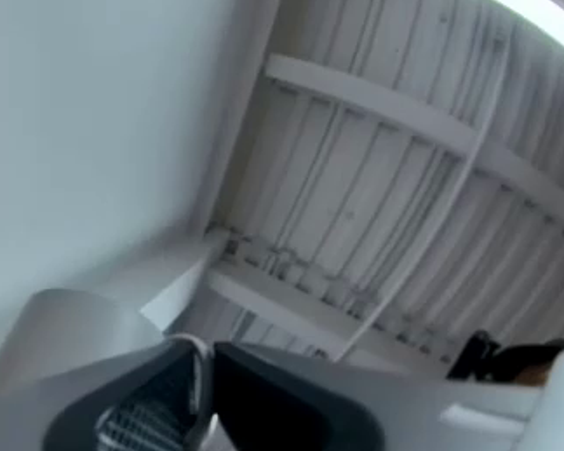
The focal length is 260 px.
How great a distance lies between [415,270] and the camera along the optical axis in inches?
82.62

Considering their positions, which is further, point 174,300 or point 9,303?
point 174,300

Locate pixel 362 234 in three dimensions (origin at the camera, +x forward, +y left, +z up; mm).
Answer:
(2098, -621, -67)

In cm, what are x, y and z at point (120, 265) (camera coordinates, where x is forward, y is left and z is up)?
(121.8, 84.8, -23.0)

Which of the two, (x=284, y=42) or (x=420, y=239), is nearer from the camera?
(x=284, y=42)

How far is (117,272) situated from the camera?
1207 mm

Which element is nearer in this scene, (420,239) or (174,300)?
(174,300)

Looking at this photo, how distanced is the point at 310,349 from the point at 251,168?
1.77 meters

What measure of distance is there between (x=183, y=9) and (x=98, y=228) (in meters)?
1.02

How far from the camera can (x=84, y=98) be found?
60.4 cm

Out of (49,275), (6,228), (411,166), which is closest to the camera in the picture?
(6,228)

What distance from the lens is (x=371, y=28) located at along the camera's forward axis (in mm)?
1653

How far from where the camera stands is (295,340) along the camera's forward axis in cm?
249.2

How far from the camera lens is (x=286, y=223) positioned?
218.3 centimetres

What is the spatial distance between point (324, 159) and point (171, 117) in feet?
3.96

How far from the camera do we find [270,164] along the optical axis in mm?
2064

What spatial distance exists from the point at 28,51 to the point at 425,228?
236.8cm

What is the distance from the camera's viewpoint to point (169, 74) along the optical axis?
94.9cm

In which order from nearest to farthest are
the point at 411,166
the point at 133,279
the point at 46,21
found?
the point at 46,21, the point at 133,279, the point at 411,166

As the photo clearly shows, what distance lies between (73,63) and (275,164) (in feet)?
5.36

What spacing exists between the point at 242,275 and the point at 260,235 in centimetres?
37.0

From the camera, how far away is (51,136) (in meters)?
0.55

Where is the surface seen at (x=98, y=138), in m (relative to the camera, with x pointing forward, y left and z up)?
(0.735, 0.626, 0.317)
